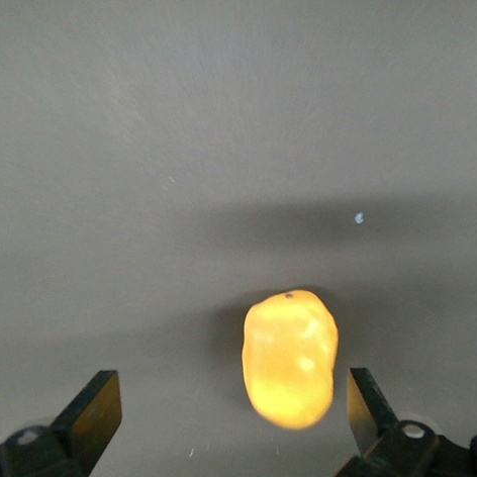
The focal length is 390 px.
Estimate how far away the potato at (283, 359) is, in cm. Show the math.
Physical span ≈ 5.9 cm
Edge pixels: (242, 359), (336, 359)
Span in the image = 336 - 242 = 94 px
Depth = focal length × physical span / span in the image = 390 × 5.9 / 94 = 24.5 cm
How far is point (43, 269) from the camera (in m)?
0.268
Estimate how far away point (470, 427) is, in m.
0.304
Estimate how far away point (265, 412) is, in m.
0.247
